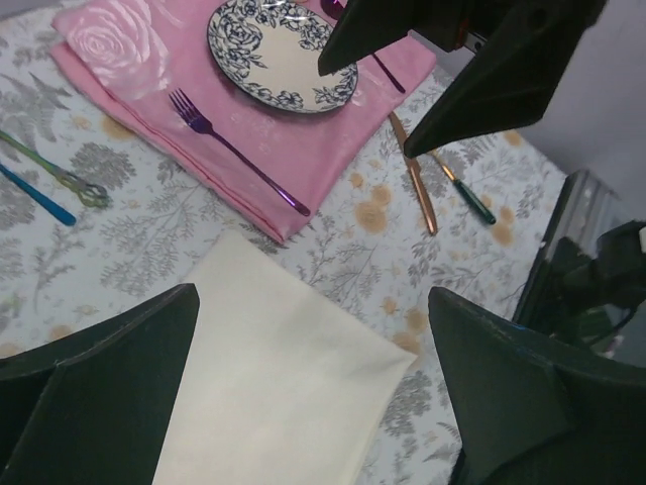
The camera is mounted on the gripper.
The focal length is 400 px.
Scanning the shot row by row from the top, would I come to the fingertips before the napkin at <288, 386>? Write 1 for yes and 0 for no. 1.
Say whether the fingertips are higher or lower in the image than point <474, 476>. The fingertips are higher in the image.
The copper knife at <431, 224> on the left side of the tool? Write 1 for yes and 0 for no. 0
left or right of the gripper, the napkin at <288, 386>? Pretty sure it's left.
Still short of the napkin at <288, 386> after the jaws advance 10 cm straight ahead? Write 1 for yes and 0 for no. 0
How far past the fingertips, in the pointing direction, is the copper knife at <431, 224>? 28.8 cm from the fingertips.
